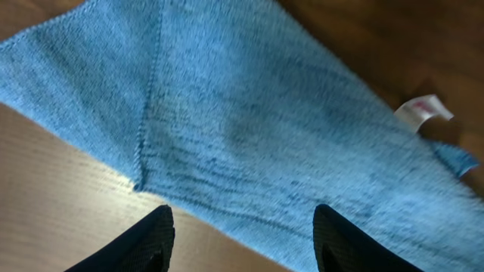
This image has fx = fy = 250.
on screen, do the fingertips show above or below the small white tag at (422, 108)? In the photo, the fingertips are below the small white tag at (422, 108).
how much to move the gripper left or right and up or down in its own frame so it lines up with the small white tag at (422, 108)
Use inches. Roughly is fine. Move the gripper 5 in to the right and 1 in up.
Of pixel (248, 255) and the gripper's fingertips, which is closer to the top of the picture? The gripper's fingertips are closer to the top edge than pixel (248, 255).
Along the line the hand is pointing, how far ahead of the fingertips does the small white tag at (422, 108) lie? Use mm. Roughly 76 mm.
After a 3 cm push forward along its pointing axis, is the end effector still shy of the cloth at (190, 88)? Yep
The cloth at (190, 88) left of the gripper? Yep
